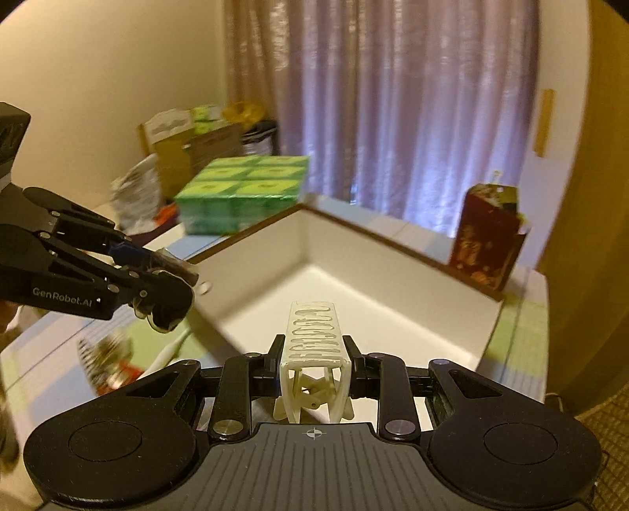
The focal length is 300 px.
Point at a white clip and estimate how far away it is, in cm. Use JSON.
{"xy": [313, 343], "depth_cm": 11.1}
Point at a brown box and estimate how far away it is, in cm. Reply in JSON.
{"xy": [184, 153], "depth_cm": 111.6}
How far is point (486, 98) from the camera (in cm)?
95.6
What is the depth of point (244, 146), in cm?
145.7
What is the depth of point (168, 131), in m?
1.333
